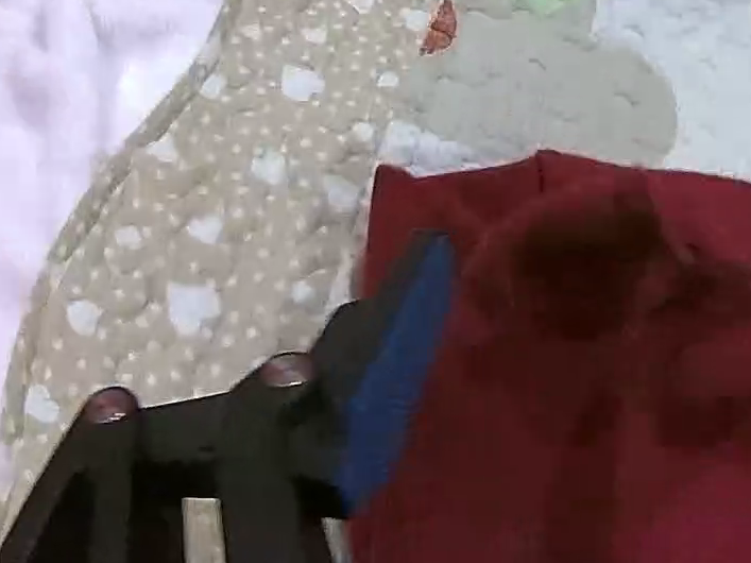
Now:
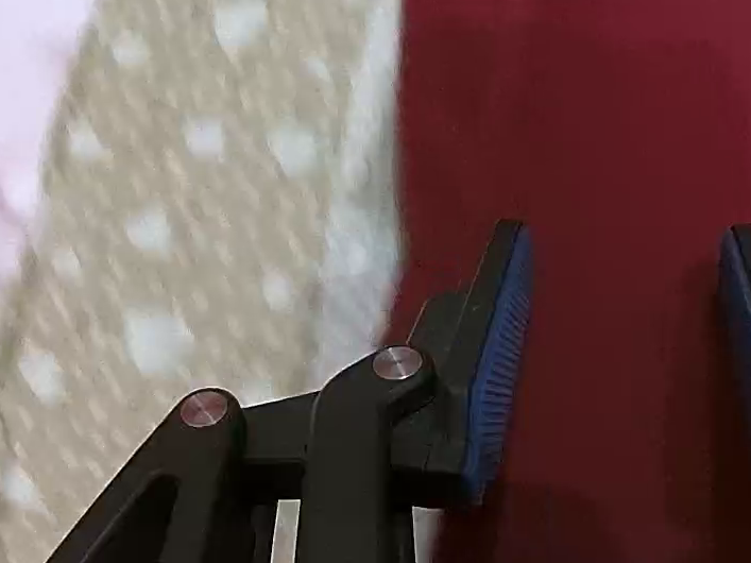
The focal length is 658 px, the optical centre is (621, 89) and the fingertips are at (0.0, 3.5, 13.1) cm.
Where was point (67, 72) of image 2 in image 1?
[21, 317]
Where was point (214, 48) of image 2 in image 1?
[167, 327]
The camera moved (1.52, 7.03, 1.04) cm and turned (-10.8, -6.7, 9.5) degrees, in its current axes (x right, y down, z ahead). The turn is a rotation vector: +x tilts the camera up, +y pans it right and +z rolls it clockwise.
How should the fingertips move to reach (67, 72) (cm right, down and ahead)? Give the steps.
Same point in image 1: (21, 317)
Lens distortion: too large to triangulate
Depth by eye ≈ 13.9 cm
Right of the camera ≈ -16.0 cm
Down from the camera ≈ -0.5 cm
Offset = (right, down, depth) - fingertips = (-16.0, -0.5, 13.9) - (0.0, 3.5, 13.1) = (-16.0, -4.0, 0.8) cm
Between the fingers? no
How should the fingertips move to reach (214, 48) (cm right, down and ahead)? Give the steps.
Same point in image 1: (167, 327)
Lens distortion: too large to triangulate
Depth by eye ≈ 16.4 cm
Right of the camera ≈ -11.8 cm
Down from the camera ≈ -1.2 cm
Offset = (right, down, depth) - fingertips = (-11.8, -1.2, 16.4) - (0.0, 3.5, 13.1) = (-11.8, -4.7, 3.3) cm
Between the fingers? no
